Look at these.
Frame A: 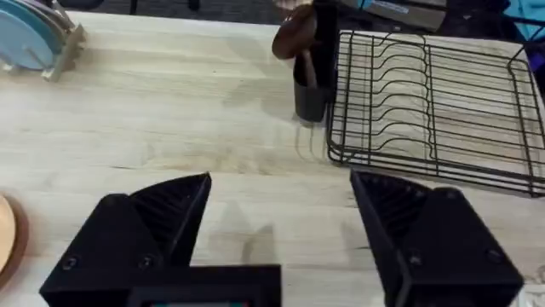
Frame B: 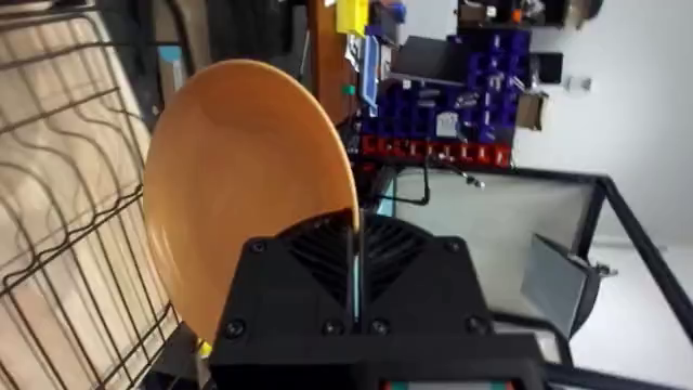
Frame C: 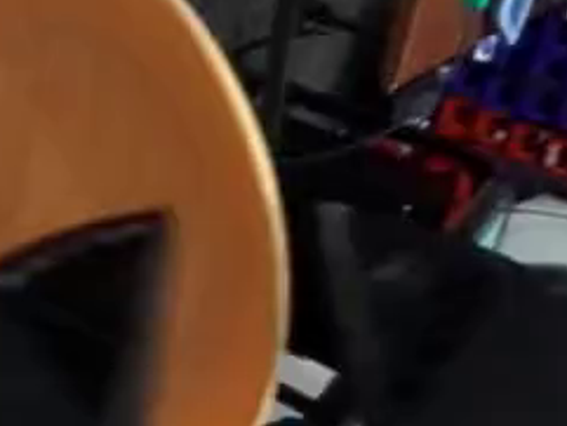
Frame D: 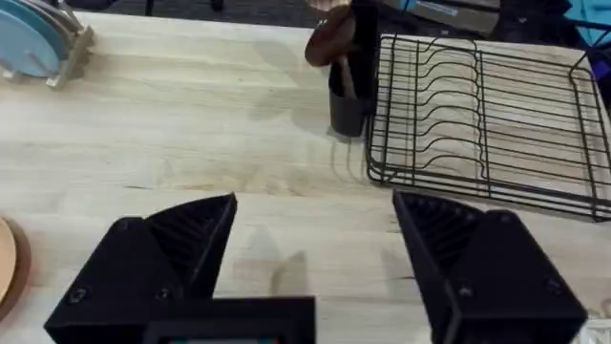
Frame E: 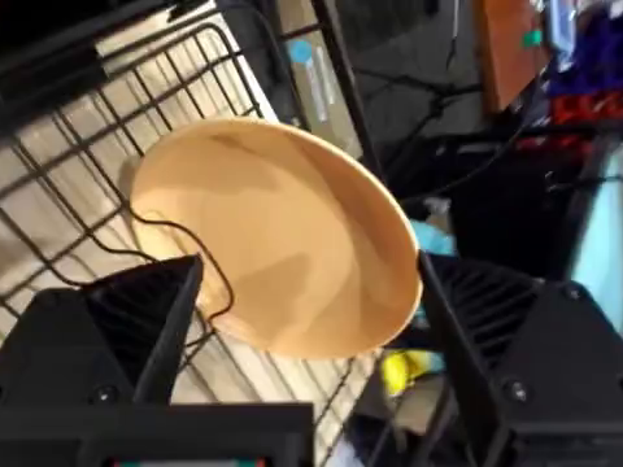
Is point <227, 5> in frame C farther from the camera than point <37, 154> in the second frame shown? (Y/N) Y
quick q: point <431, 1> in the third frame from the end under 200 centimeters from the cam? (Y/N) Y
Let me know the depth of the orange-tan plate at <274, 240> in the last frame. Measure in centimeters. 28.3 centimeters
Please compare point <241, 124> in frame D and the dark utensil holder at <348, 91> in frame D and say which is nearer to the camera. the dark utensil holder at <348, 91> in frame D
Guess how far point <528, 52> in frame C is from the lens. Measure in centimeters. 393.5 centimeters
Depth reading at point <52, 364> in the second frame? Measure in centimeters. 35.6 centimeters
